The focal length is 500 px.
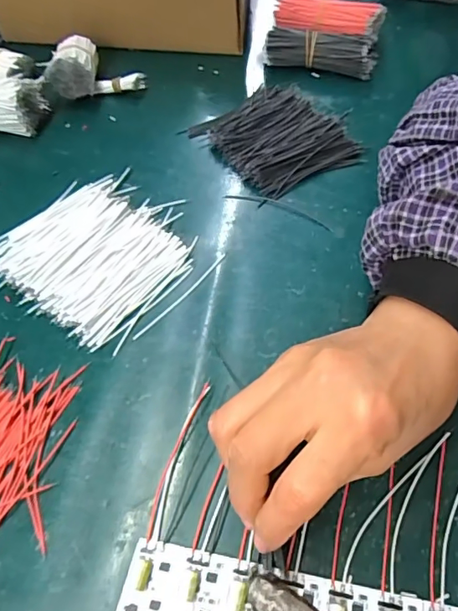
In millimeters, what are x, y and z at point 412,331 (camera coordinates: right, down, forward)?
(88, 12, 227)

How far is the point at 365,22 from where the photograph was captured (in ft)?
1.385

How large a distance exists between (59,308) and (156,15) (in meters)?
0.266

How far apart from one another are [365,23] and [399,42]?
0.100 metres

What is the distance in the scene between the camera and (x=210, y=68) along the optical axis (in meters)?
0.432

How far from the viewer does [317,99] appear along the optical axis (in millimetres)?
398

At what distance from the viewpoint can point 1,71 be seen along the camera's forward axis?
1.302 feet

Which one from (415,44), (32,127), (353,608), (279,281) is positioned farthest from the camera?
(415,44)

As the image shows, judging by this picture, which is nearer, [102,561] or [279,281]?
[102,561]

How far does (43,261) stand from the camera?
32.3 cm

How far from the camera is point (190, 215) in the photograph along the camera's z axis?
0.348 metres

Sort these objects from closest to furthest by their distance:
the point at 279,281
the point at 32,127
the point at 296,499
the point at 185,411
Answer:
the point at 296,499 → the point at 185,411 → the point at 279,281 → the point at 32,127

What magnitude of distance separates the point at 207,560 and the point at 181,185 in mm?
245

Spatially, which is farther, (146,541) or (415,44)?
(415,44)

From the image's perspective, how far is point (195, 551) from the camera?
0.240m

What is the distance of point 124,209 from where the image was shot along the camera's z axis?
0.340m

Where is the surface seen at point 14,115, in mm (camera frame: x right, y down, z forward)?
(-153, -140, 376)

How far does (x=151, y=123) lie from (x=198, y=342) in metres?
0.201

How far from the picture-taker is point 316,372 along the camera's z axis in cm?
20.0

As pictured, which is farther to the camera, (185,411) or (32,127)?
(32,127)

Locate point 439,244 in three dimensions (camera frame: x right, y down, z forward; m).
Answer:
(0.109, -0.032, 0.243)

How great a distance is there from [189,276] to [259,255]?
4.8cm

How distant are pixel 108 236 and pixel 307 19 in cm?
27.1
